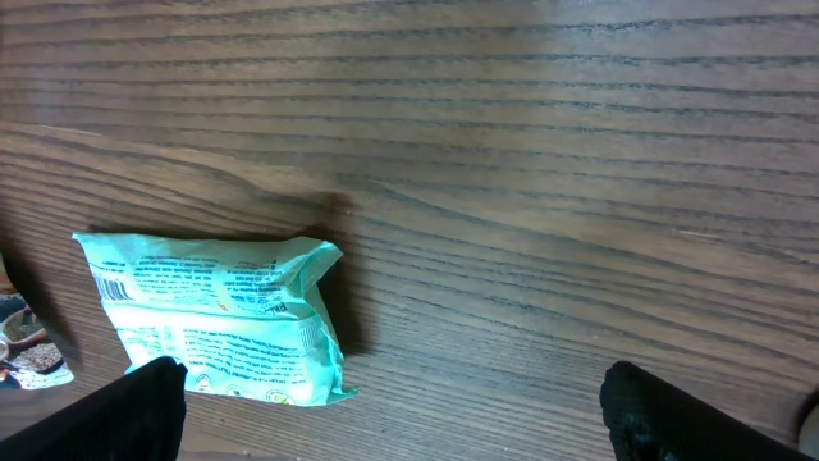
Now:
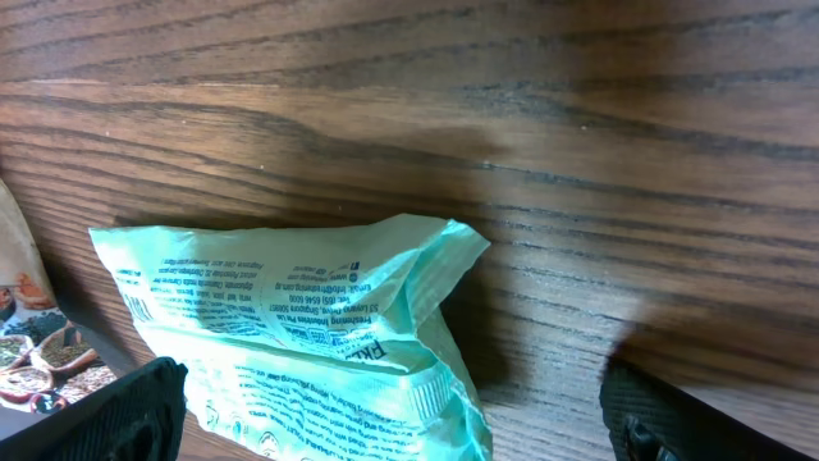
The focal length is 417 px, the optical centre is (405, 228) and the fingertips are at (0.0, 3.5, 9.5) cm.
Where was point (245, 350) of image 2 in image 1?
[193, 317]
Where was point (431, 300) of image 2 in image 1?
[312, 280]
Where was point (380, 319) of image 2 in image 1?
[285, 289]
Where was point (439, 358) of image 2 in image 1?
[315, 312]
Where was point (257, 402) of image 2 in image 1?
[197, 354]
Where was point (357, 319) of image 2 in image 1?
[273, 289]
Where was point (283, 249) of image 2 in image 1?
[230, 252]
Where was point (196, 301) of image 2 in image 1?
[170, 281]
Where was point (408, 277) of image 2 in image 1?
[301, 268]
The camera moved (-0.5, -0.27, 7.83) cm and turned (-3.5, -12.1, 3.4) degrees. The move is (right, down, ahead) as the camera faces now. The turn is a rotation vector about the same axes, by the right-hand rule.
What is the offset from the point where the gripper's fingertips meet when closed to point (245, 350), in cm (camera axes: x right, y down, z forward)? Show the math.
Same point in image 1: (193, 317)
Lens distortion: small
Without the rotation = (193, 317) rotated by (3.5, 12.1, -3.4) degrees = (300, 294)
Parallax in y = 294 - 350 = -56 px
Pixels from centre = 294 - 228 = 66 px
Depth = (focal length * move down - pixels from centre * move ahead) / parallax = (417 * (-0.27) - 66 * 7.83) / (-56) = (-112.59 - 516.78) / (-56) = -629.37 / (-56) = 11.2 cm
Right of the camera = (x - centre x) * depth / focal length = (245 - 405) * 11.2 / 417 = -4.3 cm
Down from the camera = (y - centre y) * depth / focal length = (350 - 228) * 11.2 / 417 = 3.3 cm
Offset = (right, down, depth) - fingertips = (-4.3, 3.3, 11.2) - (0.0, 3.5, 9.5) = (-4.3, -0.2, 1.7) cm
Would the fingertips close on that exact spot? no
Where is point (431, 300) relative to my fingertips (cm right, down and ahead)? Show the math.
Same point in image 1: (312, 280)
Lens distortion: small
Without the rotation = (312, 280) rotated by (3.5, 12.1, -3.4) degrees = (404, 256)
Parallax in y = 256 - 300 = -44 px
Pixels from centre = 256 - 228 = 28 px
Depth = (focal length * move down - pixels from centre * move ahead) / parallax = (417 * (-0.27) - 28 * 7.83) / (-44) = (-112.59 - 219.24) / (-44) = -331.83 / (-44) = 7.5 cm
Right of the camera = (x - centre x) * depth / focal length = (431 - 405) * 7.5 / 417 = 0.5 cm
Down from the camera = (y - centre y) * depth / focal length = (300 - 228) * 7.5 / 417 = 1.3 cm
Offset = (right, down, depth) - fingertips = (0.5, 1.3, 7.5) - (0.0, 3.5, 9.5) = (0.5, -2.2, -2.0) cm
Would the fingertips close on that exact spot? no
